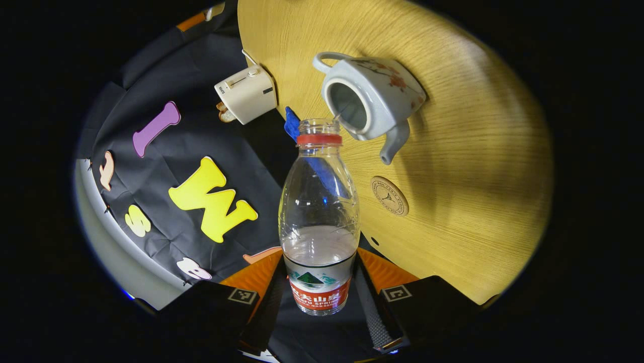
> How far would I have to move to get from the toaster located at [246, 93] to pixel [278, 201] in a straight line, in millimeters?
430 mm
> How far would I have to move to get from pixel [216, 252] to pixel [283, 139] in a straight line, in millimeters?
656 mm
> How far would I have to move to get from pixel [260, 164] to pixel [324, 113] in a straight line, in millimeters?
336 mm
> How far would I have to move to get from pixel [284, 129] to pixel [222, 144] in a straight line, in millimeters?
241 mm
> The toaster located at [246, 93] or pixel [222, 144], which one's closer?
The toaster located at [246, 93]
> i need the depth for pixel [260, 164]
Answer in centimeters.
54.3 cm
